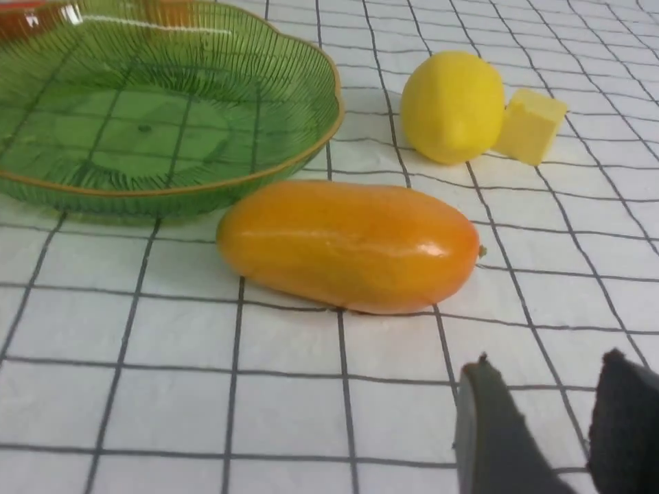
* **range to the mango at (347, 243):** 26.6 centimetres
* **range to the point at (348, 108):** 45.2 centimetres
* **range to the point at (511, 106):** 41.4 centimetres
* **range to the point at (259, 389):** 25.6 centimetres
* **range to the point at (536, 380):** 27.9 centimetres
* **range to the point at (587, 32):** 63.7 centimetres
